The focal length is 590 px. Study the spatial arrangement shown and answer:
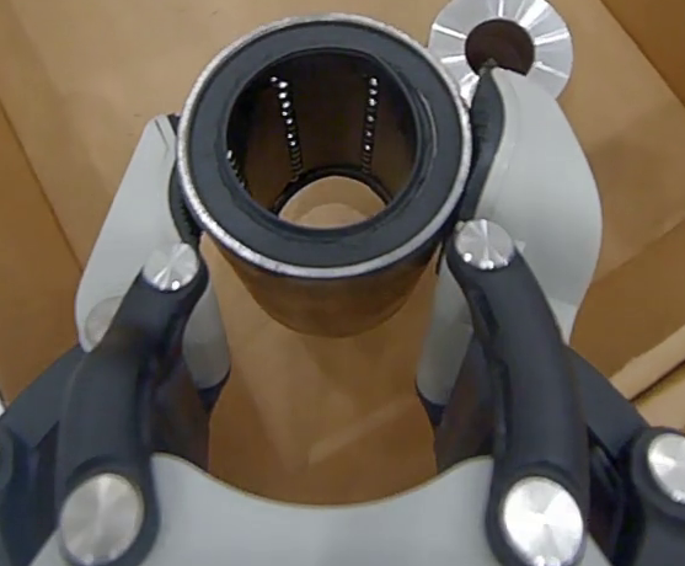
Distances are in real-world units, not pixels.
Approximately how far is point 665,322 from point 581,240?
0.053m

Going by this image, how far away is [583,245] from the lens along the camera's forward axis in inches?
3.83

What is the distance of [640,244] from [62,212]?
0.193 m

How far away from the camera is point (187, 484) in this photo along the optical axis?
6.9 cm

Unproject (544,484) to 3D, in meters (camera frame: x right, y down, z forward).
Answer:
(0.020, 0.020, 0.066)

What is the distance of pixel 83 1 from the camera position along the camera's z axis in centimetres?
19.9

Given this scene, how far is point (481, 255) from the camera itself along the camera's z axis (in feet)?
0.292

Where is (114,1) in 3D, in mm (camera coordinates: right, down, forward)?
(-86, -100, 198)

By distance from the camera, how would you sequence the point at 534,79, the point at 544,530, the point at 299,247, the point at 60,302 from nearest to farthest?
1. the point at 544,530
2. the point at 299,247
3. the point at 534,79
4. the point at 60,302

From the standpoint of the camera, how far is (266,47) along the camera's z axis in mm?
102

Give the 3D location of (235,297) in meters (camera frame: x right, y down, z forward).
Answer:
(-0.036, 0.004, 0.199)

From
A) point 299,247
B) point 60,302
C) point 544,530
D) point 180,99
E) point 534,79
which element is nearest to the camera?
point 544,530

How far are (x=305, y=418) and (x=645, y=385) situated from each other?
0.103 metres

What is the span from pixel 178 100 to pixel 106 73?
0.029 meters

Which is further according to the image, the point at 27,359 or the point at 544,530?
the point at 27,359

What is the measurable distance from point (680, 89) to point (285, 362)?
15.8 cm

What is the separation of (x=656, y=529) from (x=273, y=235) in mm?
63

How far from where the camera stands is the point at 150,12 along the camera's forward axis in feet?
0.649

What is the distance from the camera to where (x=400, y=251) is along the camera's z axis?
97 mm

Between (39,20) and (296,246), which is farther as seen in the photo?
(39,20)

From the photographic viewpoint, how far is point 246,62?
0.102 m

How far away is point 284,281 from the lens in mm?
99

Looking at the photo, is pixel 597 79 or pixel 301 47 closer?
pixel 301 47
